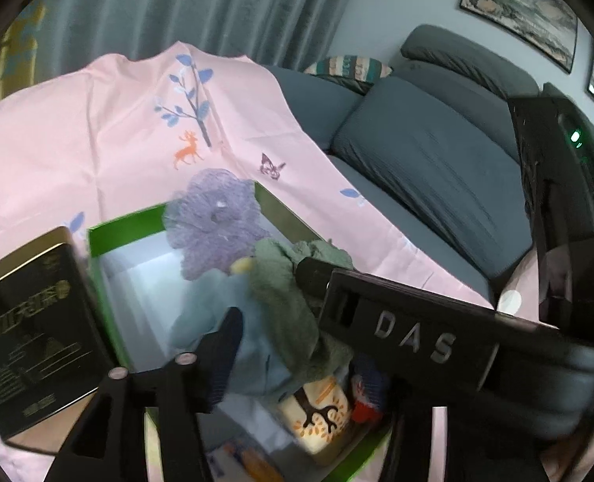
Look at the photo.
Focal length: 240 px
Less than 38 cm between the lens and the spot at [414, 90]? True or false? false
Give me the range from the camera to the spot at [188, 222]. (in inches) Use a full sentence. Relative to the camera, the spot at [188, 222] sits at a depth of 8.2 in.
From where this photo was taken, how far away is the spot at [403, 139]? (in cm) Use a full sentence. Looking through the camera, the spot at [403, 139] is about 58.2 cm away.
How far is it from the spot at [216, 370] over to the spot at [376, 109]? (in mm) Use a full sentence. The spot at [216, 370] and the spot at [376, 109] are 763 mm apart.
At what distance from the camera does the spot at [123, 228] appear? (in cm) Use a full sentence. In camera coordinates, the spot at [123, 228] has a depth of 18.8 cm.
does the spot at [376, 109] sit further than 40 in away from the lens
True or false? false
